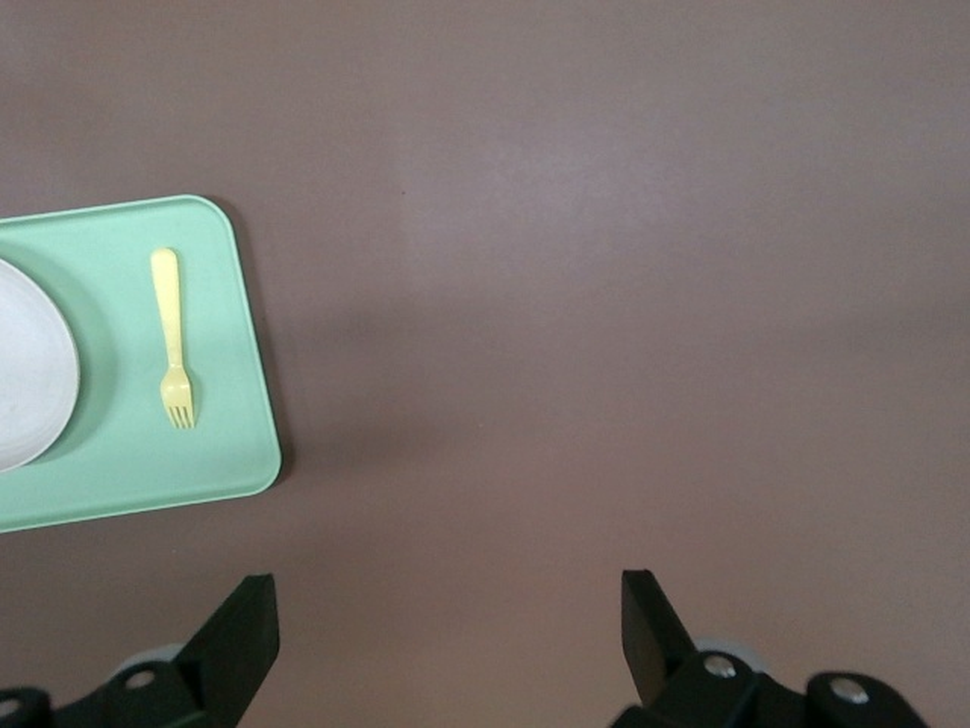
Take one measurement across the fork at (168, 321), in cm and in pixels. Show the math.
True size ~ 15.7 cm
Edges: (161, 249), (179, 428)
Size in the image = sqrt((179 - 161)**2 + (428 - 249)**2) = 180 px
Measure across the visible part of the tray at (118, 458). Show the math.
True size ~ 27.0 cm
Edges: (101, 206), (142, 510)
Size in the image = sqrt((142 - 101)**2 + (510 - 206)**2) = 307 px
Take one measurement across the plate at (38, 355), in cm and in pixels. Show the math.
True size ~ 14.6 cm
Edges: (39, 287), (39, 455)
Size in the image = 455 - 287 = 168 px
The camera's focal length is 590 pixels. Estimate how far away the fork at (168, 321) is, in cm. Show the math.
Distance from the camera = focal length * true size / size in the image = 590 * 15.7 / 180 = 51.5 cm
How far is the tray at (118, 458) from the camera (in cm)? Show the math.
Distance from the camera = focal length * true size / size in the image = 590 * 27.0 / 307 = 51.9 cm
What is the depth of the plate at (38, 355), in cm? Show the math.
Distance from the camera = focal length * true size / size in the image = 590 * 14.6 / 168 = 51.3 cm
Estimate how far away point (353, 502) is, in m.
0.55
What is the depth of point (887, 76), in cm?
50.0
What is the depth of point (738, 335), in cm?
53.8
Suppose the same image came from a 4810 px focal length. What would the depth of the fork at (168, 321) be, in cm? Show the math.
Distance from the camera = focal length * true size / size in the image = 4810 * 15.7 / 180 = 419.5 cm
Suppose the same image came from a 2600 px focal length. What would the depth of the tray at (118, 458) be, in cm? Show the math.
Distance from the camera = focal length * true size / size in the image = 2600 * 27.0 / 307 = 228.7 cm
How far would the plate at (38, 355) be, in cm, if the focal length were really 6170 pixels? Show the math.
Distance from the camera = focal length * true size / size in the image = 6170 * 14.6 / 168 = 536.2 cm
